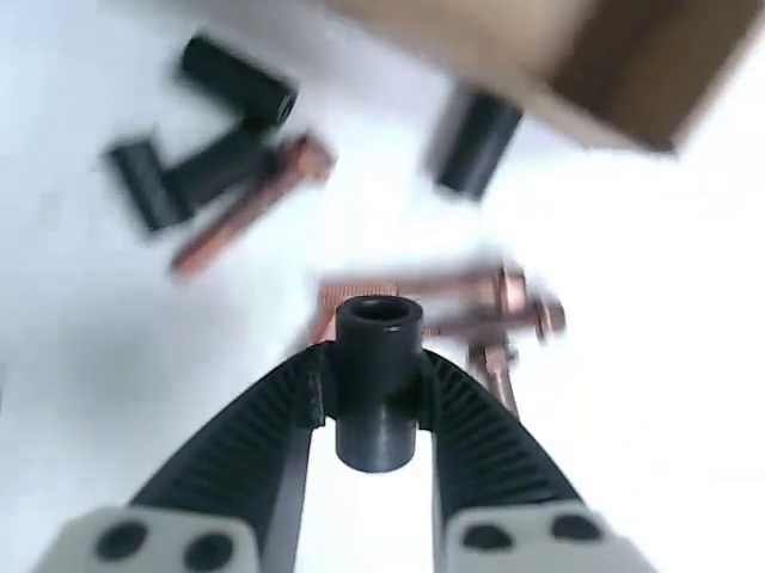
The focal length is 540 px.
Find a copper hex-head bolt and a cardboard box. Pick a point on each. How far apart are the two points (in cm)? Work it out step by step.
Copper hex-head bolt: at (306, 158), depth: about 18.1 cm
Cardboard box: at (617, 72), depth: about 17.6 cm
Difference in the image plane: about 10.5 cm
Depth difference = 18.1 - 17.6 = 0.5 cm
Total distance = sqrt(difference in the image plane^2 + depth difference^2) = sqrt(10.5^2 + 0.5^2) = 10.5 cm
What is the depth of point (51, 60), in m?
0.18
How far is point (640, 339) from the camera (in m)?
0.21
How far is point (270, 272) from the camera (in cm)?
20.4
